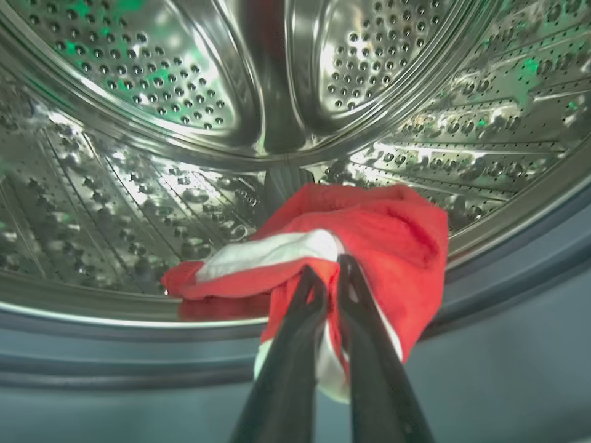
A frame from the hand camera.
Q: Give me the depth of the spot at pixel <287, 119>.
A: 37.0 centimetres
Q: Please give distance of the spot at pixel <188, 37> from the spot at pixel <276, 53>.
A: 8.8 centimetres
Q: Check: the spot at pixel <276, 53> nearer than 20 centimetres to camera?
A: no
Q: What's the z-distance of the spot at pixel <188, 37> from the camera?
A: 31.7 centimetres
